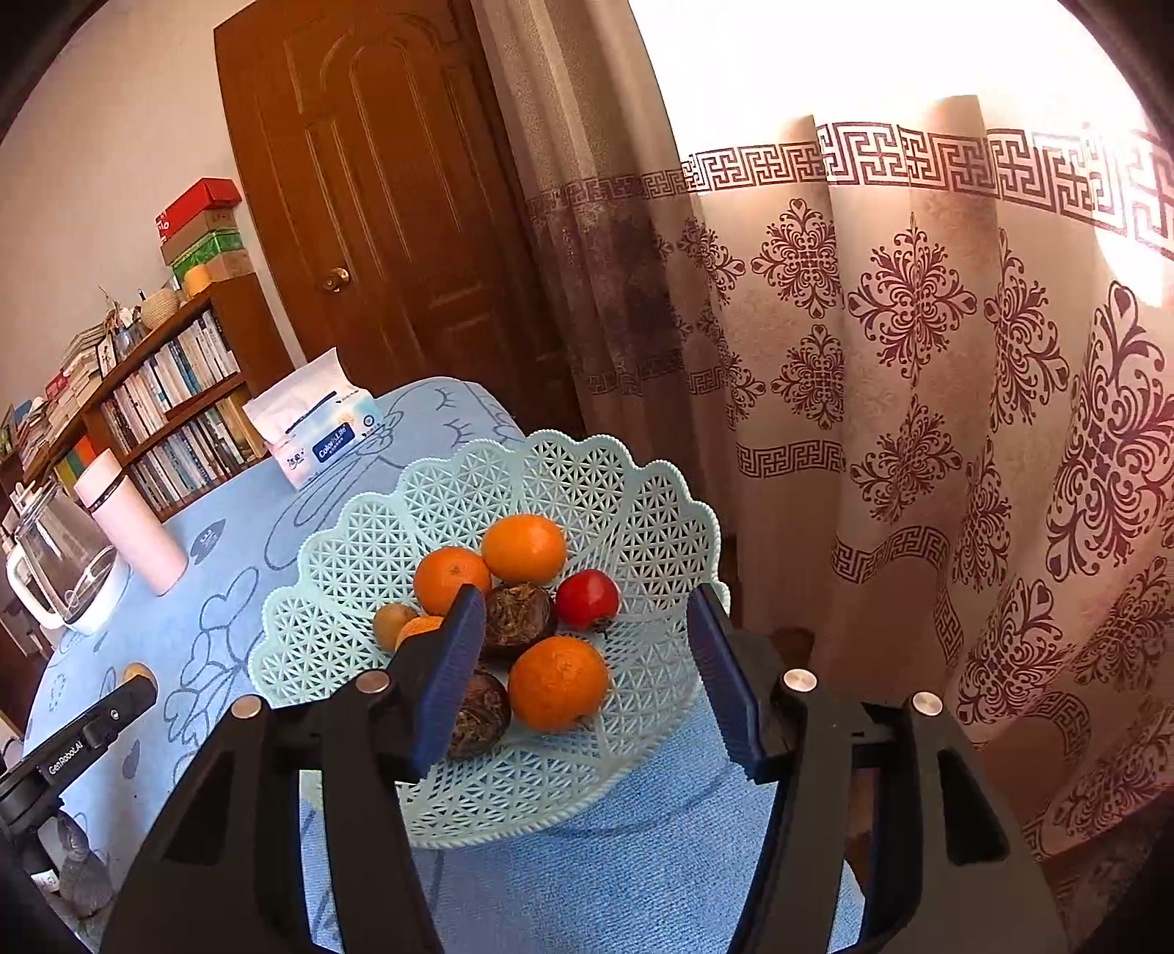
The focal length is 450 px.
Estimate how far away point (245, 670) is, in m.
0.22
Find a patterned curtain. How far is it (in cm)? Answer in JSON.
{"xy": [916, 410], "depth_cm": 32.2}
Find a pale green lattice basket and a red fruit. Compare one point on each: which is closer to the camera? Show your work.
Pale green lattice basket: at (624, 483), depth ≈ 22.6 cm
Red fruit: at (587, 599), depth ≈ 19.3 cm
Comparison: 19.3 < 22.6
Closer: red fruit
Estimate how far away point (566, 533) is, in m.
0.24
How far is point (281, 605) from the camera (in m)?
0.18
